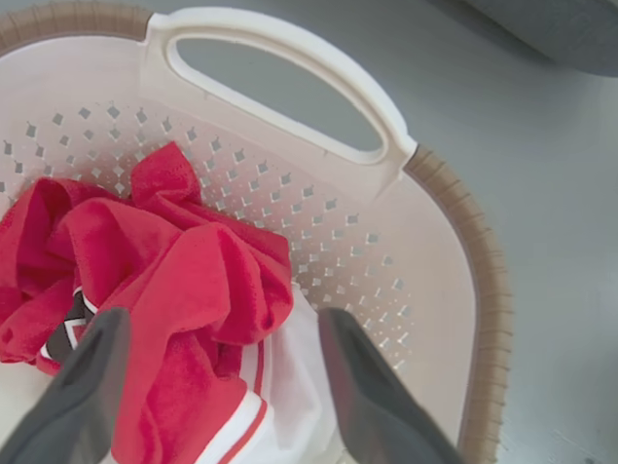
3D distance between point (422, 440) and the basket at (484, 308) (inches): 5
point (29, 245) distance from viewpoint (inches): 8
distance point (29, 245) to point (117, 95) (inches): 3
depth of the basket at (484, 308) (inches): 7
point (598, 121) distance from viewpoint (inches): 18
depth at point (421, 339) (inches): 8
